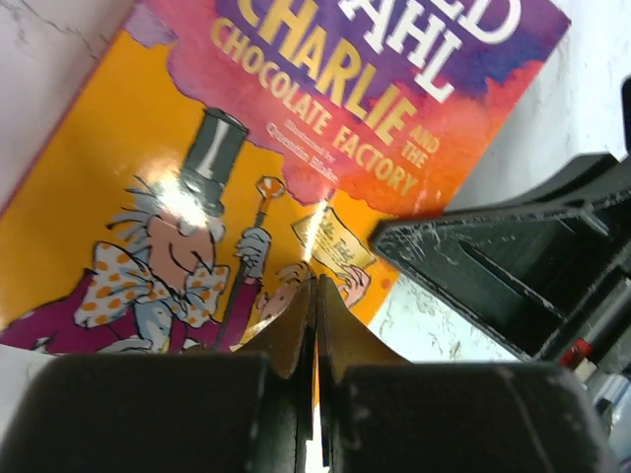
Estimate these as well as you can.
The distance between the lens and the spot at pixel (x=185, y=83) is 0.115 m.
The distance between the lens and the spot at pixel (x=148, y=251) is 0.122 m.
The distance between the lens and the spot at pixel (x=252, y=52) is 0.121 m.
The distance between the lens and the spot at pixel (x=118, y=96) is 0.109 m.
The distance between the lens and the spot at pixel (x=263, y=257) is 0.138 m.
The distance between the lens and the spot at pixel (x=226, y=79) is 0.120 m.
